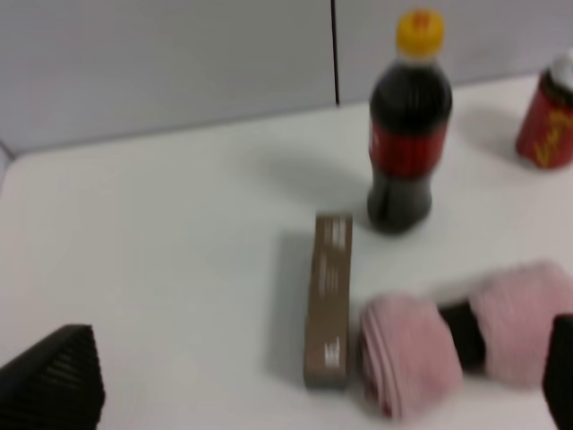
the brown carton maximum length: 0.142 metres
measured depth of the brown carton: 0.433 metres
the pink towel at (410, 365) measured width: 0.072 metres
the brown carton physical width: 0.031 metres
